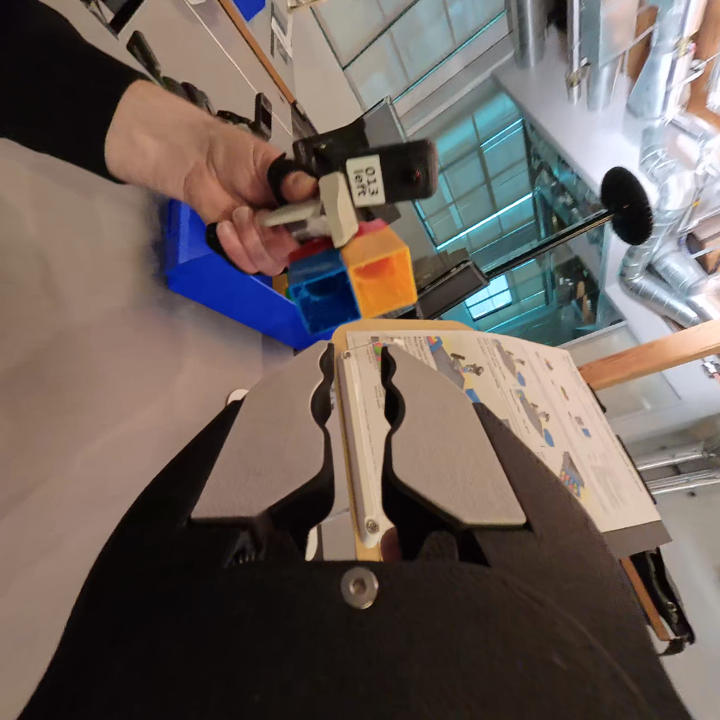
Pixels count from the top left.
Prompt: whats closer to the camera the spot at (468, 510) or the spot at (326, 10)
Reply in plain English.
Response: The spot at (468, 510), by the look of it.

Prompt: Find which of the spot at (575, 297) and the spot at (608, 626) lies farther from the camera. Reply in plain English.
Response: The spot at (575, 297) is further.

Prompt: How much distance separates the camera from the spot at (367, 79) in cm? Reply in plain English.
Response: Its depth is about 442 cm.

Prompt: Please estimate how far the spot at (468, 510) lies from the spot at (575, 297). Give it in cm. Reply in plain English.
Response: Roughly 586 cm.

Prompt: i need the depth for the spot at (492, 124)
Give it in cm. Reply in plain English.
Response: The camera is 498 cm from the spot at (492, 124).

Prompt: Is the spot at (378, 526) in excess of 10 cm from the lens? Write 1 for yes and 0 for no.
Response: 1

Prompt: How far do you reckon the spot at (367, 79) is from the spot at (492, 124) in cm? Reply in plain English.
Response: Roughly 205 cm in a straight line.

